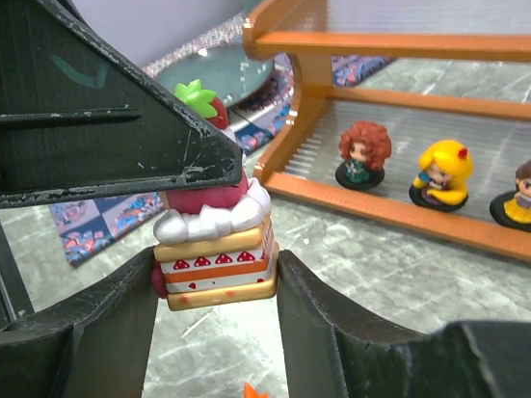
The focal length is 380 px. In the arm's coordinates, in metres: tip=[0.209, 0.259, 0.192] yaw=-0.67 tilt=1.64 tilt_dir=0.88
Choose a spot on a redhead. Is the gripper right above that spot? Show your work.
Redhead: at (364, 153)
Where the gripper would land: (216, 258)
Gap right in the picture ≈ 0.094 m
Gap up in the picture ≈ 0.186 m
Picture right, in the arm's axes = (cos(yaw), sin(yaw)) = (cos(-0.67), sin(-0.67)) = (0.784, -0.621)
Picture up, in the arm's axes = (-sin(yaw), cos(yaw)) = (0.621, 0.784)
Move = gap right × picture right + gap up × picture up = 0.094 × (0.784, -0.621) + 0.186 × (0.621, 0.784) = (0.189, 0.087) m
Goal = tip + move = (0.209, 0.259) + (0.189, 0.087) = (0.398, 0.346) m
Distance to move = √(0.189² + 0.087²) = 0.208 m
Lined up (within 0.02 m)? 0.208 ≥ 0.02, so no
